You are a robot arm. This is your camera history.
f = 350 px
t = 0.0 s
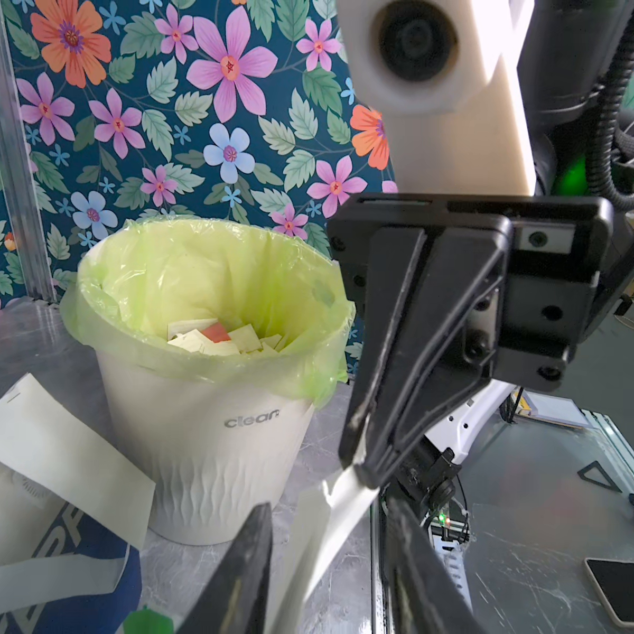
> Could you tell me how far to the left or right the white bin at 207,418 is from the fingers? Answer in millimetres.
108 mm left
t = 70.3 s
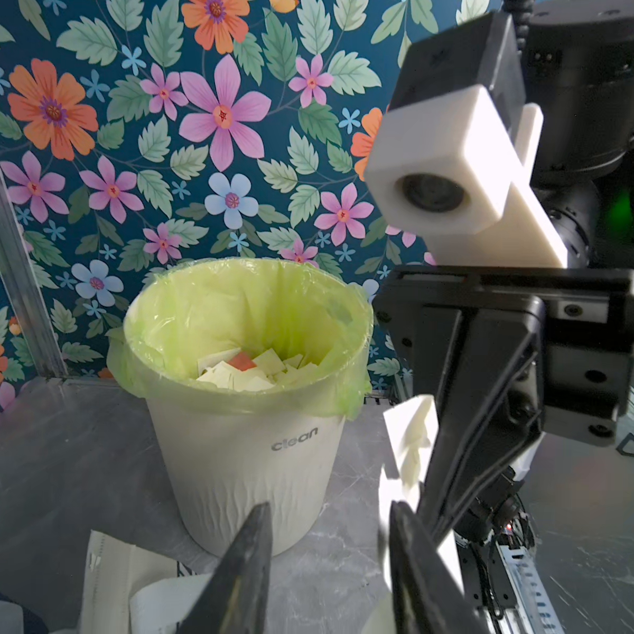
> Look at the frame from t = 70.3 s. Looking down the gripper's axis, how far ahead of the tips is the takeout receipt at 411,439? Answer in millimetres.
around 26 mm
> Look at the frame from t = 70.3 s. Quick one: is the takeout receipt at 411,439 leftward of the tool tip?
no
